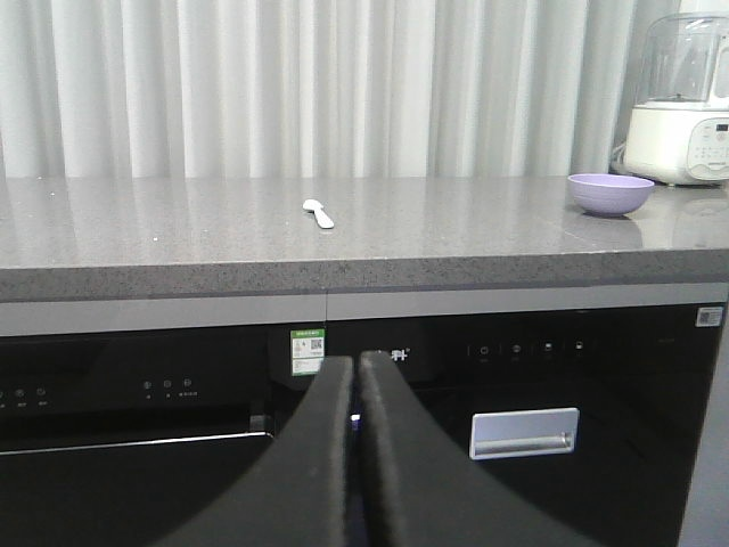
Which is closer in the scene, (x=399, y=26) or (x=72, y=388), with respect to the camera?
(x=72, y=388)

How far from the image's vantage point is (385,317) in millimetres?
730

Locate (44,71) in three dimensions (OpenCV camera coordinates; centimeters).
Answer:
(-64.9, -37.7, 120.0)

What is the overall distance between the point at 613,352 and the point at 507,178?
643mm

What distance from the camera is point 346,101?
1.31 m

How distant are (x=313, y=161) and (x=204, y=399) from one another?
28.66 inches

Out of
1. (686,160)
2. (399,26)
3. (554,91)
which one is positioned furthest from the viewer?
(554,91)

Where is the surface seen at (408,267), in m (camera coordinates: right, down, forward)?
(0.070, 0.022, 0.706)

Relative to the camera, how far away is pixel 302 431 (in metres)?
0.09

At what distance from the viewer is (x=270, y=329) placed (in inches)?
28.47

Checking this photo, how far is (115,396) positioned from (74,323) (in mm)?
107

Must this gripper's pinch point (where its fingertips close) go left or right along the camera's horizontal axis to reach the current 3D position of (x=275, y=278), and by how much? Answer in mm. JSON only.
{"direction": "left", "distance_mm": 95}

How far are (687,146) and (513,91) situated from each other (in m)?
0.39

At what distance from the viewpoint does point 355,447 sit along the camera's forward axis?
9.3 cm

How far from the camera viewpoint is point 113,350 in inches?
27.20

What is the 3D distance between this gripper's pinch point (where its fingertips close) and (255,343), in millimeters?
623

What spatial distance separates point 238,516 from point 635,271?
0.80 m

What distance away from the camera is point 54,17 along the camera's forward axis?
114.4 cm

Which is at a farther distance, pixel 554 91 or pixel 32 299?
pixel 554 91

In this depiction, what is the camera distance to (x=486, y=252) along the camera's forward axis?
73.3 centimetres

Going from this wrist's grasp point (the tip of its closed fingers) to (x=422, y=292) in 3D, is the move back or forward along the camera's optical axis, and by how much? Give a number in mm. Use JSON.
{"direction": "forward", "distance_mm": 607}

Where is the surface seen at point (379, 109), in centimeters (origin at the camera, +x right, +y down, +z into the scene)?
(6.4, -32.7, 131.9)

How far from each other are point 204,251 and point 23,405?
284 millimetres

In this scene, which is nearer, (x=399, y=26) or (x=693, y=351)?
(x=693, y=351)

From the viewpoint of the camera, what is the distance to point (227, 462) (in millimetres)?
753

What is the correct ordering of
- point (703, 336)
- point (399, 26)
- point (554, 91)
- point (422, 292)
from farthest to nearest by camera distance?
point (554, 91), point (399, 26), point (703, 336), point (422, 292)

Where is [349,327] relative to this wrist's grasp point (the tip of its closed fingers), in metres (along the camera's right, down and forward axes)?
(-0.005, 0.071, 0.610)
